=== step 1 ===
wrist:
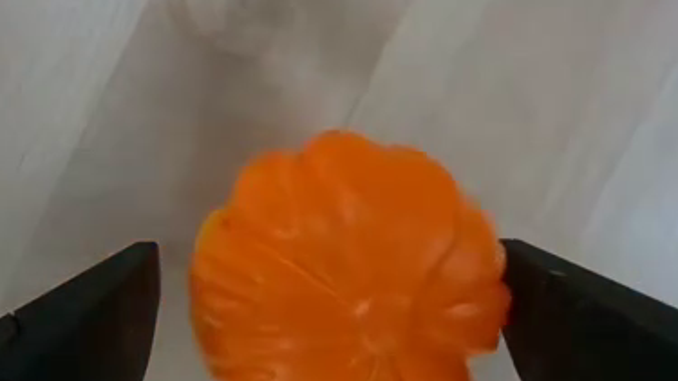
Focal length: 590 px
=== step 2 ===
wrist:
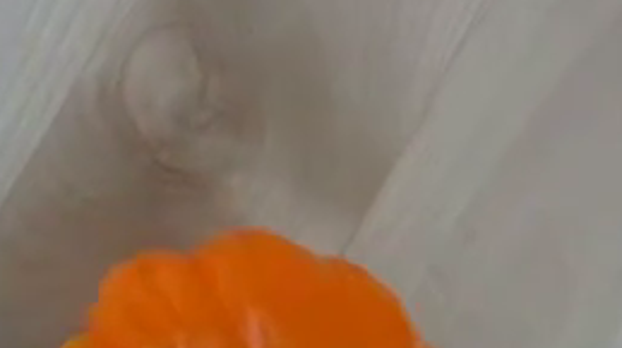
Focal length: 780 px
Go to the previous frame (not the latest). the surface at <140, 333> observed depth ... 0.09 m.
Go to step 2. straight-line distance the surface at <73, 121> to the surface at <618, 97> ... 0.08 m.
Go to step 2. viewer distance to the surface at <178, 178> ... 0.11 m.
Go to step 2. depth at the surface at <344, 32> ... 0.12 m.
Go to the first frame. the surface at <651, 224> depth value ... 0.14 m.
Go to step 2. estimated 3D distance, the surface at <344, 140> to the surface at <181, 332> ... 0.05 m.
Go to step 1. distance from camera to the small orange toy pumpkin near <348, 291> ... 0.09 m.
